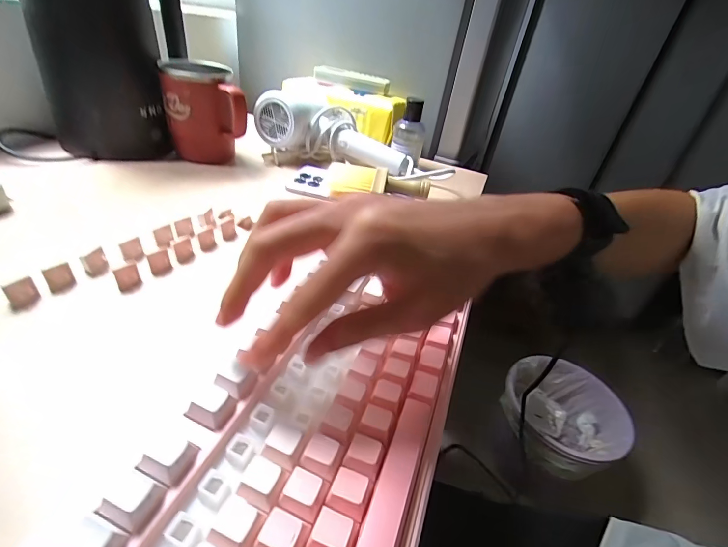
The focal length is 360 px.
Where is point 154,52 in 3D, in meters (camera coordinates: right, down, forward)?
(-0.263, -0.277, 0.459)

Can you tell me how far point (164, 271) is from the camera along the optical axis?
0.311 metres

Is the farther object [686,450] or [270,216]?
[686,450]

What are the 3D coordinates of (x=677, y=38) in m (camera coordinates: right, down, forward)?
(0.923, -0.693, 1.075)

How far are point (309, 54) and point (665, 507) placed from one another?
5.390 ft

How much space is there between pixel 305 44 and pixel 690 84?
116.7 centimetres

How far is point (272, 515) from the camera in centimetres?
15.2

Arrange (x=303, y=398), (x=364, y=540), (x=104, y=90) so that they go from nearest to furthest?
(x=364, y=540)
(x=303, y=398)
(x=104, y=90)

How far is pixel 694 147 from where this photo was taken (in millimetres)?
1249

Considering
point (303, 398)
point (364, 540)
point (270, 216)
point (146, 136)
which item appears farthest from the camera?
point (146, 136)

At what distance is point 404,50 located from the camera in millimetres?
792

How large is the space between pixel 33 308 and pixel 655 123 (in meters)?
1.617

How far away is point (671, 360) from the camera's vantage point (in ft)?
4.196

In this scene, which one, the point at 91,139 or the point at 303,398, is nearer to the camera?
the point at 303,398

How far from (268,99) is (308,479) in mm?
469

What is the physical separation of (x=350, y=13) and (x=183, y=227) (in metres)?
0.601

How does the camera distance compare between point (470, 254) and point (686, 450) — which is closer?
point (470, 254)

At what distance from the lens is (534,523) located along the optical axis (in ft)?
1.232

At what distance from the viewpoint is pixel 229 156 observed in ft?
1.635

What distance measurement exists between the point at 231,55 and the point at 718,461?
171.2 centimetres

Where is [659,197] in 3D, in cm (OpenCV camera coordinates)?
(23.8, -6.2, 29.4)

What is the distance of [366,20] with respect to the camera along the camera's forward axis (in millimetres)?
711

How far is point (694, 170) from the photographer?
4.307ft
